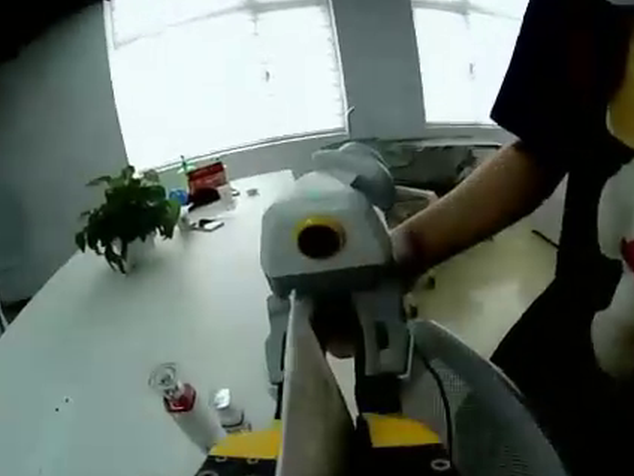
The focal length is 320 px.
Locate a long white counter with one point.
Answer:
[82, 410]

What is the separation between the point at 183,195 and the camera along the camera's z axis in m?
1.392

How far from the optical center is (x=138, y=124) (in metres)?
2.137

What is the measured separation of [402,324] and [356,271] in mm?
40

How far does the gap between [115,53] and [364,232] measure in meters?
2.812

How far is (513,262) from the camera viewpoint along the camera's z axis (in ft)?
6.697

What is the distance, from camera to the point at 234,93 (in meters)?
2.203

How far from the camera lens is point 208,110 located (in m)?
2.220

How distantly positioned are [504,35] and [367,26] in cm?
140.8

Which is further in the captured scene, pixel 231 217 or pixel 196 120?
pixel 196 120

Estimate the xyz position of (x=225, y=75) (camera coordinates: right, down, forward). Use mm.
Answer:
(-691, -1266, 2129)

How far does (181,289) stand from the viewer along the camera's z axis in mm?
794

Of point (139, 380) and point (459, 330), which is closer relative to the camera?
point (139, 380)

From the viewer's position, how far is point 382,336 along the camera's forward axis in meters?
0.165

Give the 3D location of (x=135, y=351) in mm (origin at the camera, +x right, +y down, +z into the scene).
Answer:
(-399, 237, 574)

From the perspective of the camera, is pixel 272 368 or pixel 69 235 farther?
pixel 69 235

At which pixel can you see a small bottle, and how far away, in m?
[186, 407], 0.301 m

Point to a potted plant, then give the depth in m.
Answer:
(127, 216), 0.868 m

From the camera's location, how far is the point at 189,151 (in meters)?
2.324

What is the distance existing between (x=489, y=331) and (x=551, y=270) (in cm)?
93.4
